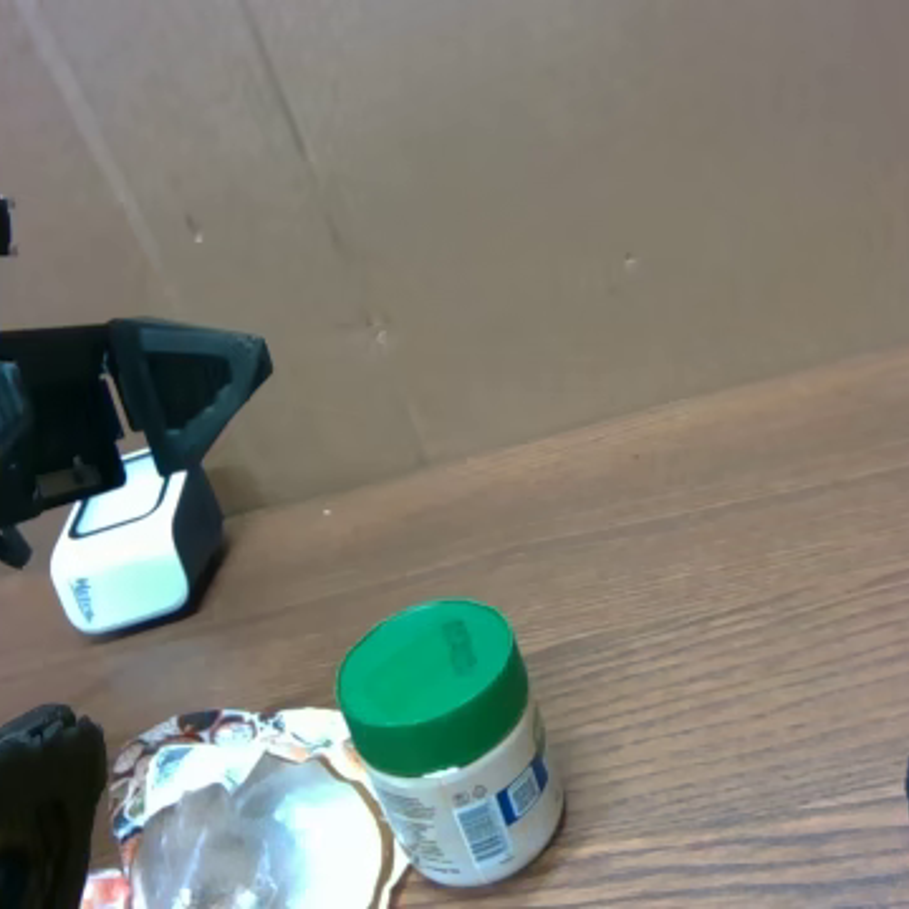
The green Knorr lid less wide than 4 centimeters? Answer: No.
How far does the camera sit from the green Knorr lid? [centimetres] Answer: 28.4
Length of the straight line joining the green Knorr lid located at (435, 672) and the barcode located at (481, 821)? [centimetres] Answer: 5.3
